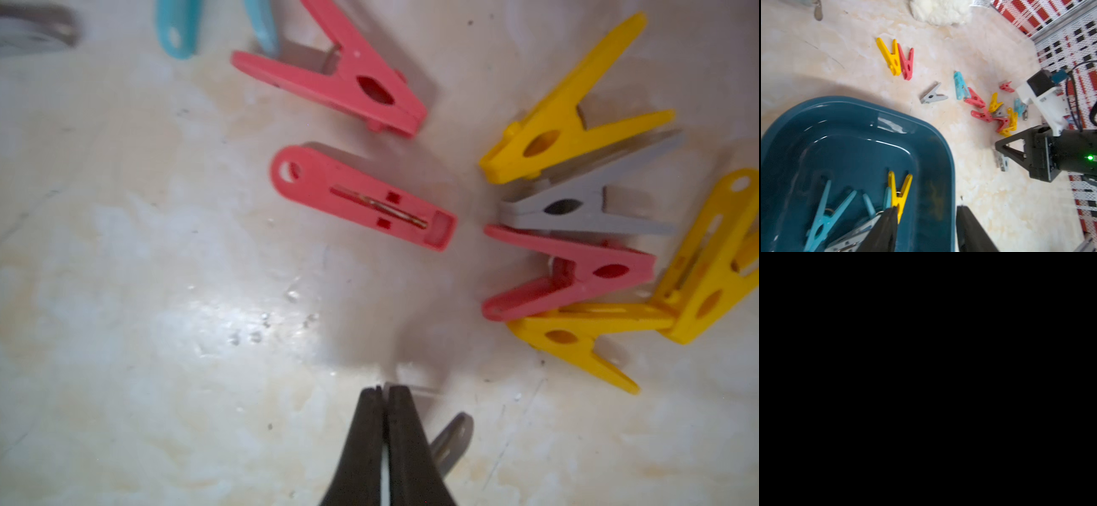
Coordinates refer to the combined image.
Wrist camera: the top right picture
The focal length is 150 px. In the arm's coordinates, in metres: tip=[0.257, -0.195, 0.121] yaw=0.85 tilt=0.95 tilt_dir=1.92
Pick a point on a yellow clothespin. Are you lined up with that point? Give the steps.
Yellow clothespin: at (899, 196)
Spot straight below the gripper: (875, 199)
Offset right in the picture ≈ 0.027 m
Offset up in the picture ≈ 0.004 m
Picture right, in the arm's axes = (cos(yaw), sin(yaw)) = (cos(0.85), sin(0.85)) = (0.660, 0.751)
Picture up, in the arm's axes = (-sin(yaw), cos(yaw)) = (-0.751, 0.660)
Move = offset right × picture right + offset up × picture up = 0.027 × (0.660, 0.751) + 0.004 × (-0.751, 0.660) = (0.015, 0.023) m
Target = tip + move = (0.257, -0.195) + (0.015, 0.023) = (0.272, -0.172) m
Distance to move = √(0.015² + 0.023²) = 0.027 m
Lined up (within 0.02 m)? 0.027 ≥ 0.02, so no
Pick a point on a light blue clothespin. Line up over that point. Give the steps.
Light blue clothespin: at (820, 226)
Spot straight below the gripper: (875, 199)
Offset right in the picture ≈ -0.050 m
Offset up in the picture ≈ -0.019 m
Picture right, in the arm's axes = (cos(yaw), sin(yaw)) = (cos(0.85), sin(0.85)) = (0.660, 0.751)
Picture up, in the arm's axes = (-sin(yaw), cos(yaw)) = (-0.751, 0.660)
Move = offset right × picture right + offset up × picture up = -0.050 × (0.660, 0.751) + (-0.019) × (-0.751, 0.660) = (-0.019, -0.050) m
Target = tip + move = (0.257, -0.195) + (-0.019, -0.050) = (0.238, -0.245) m
Distance to move = √((-0.019)² + (-0.050)²) = 0.053 m
Lined up already (within 0.02 m)? 0.053 ≥ 0.02, so no
